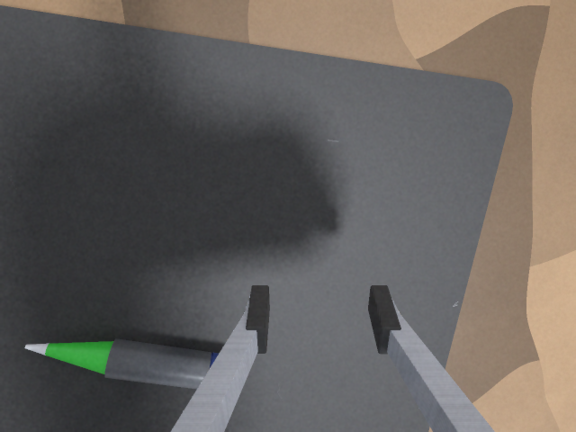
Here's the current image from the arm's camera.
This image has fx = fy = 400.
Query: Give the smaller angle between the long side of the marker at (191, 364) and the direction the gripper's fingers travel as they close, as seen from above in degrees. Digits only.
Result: 15
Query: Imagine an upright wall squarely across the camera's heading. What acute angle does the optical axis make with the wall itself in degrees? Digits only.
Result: 18
